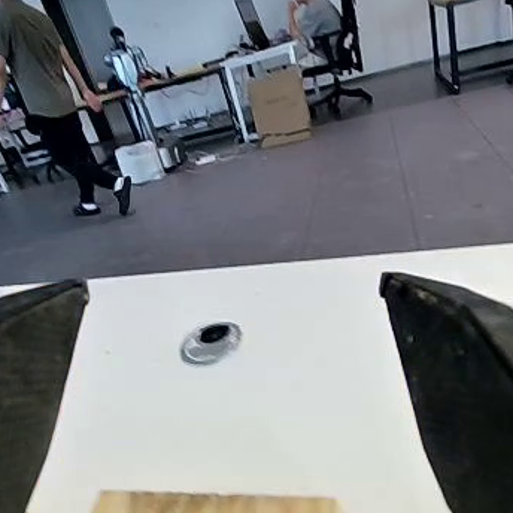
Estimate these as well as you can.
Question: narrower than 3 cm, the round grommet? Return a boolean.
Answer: False

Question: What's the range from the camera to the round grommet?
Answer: Close to 37 cm.

